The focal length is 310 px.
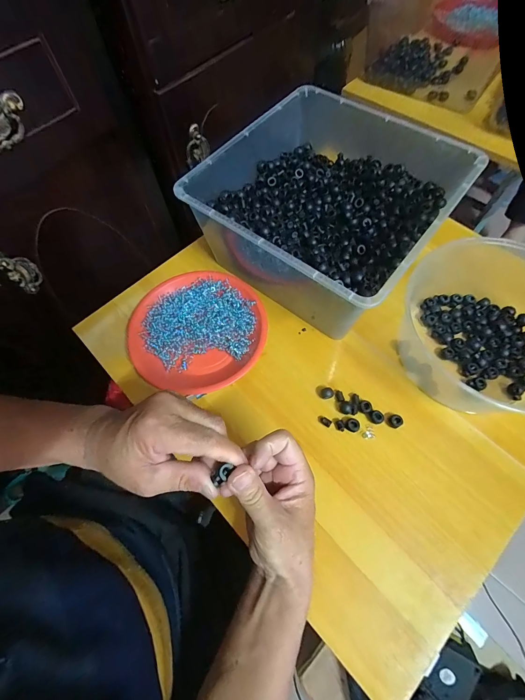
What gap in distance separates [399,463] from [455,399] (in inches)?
4.50

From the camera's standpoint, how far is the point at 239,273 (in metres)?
0.54

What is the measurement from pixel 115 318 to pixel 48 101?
399 mm

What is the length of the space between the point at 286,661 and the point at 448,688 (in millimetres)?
414

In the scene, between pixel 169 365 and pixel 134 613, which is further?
pixel 169 365

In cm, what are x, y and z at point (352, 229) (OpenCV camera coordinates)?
(13.9, -18.6, 48.6)

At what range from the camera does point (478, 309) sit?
0.47 metres

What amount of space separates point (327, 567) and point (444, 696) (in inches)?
14.66

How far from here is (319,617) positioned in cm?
32.6

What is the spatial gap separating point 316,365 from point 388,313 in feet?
0.46

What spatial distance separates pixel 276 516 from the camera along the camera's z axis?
9.95 inches

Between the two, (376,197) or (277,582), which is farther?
(376,197)

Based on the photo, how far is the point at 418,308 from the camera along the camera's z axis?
477 mm

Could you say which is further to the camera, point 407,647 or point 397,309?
point 397,309

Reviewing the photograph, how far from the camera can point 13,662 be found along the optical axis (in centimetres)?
19.0

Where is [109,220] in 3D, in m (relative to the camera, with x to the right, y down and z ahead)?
(-0.282, -0.239, 0.579)

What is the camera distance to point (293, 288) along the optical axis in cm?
44.4

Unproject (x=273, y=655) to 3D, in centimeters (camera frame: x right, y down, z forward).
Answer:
(0.9, 25.2, 25.8)

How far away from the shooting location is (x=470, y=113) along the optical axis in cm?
70.2

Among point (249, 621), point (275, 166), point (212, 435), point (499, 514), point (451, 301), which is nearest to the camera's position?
point (212, 435)

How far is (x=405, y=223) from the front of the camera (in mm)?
462

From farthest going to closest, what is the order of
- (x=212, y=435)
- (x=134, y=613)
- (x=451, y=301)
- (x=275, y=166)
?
(x=275, y=166), (x=451, y=301), (x=134, y=613), (x=212, y=435)

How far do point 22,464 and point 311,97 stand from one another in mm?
640
